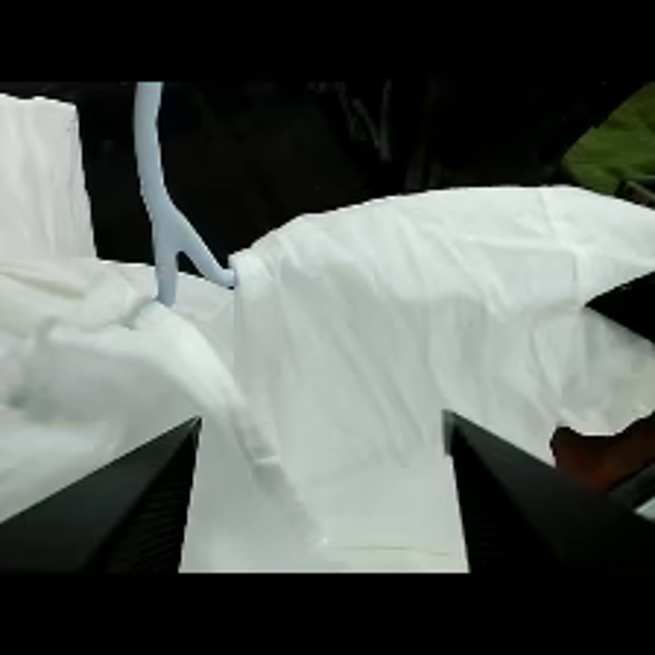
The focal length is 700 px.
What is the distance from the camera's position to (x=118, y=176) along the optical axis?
0.68 m

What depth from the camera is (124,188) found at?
678mm

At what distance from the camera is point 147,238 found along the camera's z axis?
0.66 meters

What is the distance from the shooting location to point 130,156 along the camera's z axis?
2.275ft

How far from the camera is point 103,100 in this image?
716 mm
